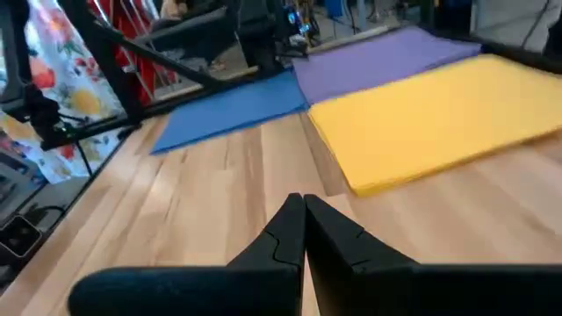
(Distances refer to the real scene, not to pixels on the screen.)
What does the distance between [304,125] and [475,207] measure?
10.54 inches

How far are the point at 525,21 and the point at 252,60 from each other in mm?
2904

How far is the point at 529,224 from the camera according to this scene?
0.22 meters

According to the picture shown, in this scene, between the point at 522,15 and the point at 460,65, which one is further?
the point at 522,15

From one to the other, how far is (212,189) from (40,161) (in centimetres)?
268.5

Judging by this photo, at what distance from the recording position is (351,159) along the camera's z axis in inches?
13.43

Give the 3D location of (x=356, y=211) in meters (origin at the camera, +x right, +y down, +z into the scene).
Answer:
(0.074, 0.050, 0.276)

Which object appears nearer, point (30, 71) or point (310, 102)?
point (310, 102)

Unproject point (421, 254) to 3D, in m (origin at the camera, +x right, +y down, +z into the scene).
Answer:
(0.110, 0.074, 0.221)

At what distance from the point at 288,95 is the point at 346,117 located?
184mm

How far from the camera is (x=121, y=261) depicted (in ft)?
1.02

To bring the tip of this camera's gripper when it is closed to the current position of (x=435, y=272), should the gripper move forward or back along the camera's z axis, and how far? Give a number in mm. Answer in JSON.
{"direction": "back", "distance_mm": 75}

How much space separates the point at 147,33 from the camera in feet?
3.38

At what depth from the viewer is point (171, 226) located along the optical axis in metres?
0.34

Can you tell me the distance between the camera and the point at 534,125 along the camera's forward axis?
0.30 metres

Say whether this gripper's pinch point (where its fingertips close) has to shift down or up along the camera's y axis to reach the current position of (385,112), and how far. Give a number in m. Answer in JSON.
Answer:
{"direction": "up", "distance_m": 0.088}

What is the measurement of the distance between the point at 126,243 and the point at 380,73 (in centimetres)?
49.5

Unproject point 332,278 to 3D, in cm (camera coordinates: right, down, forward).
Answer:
(1.3, 2.9, 7.0)

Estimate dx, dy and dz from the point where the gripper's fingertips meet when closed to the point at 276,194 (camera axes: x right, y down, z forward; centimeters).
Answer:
(-1.5, 2.1, 22.3)

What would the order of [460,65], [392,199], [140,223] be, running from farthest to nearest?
[460,65]
[140,223]
[392,199]

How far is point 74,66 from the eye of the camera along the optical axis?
2.09 metres

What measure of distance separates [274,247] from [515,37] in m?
3.03

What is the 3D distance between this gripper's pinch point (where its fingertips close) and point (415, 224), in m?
0.18

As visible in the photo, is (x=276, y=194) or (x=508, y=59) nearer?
(x=276, y=194)

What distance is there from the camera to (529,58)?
40.7cm

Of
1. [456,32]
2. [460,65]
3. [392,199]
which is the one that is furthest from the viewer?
[456,32]

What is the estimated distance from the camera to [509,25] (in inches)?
96.53
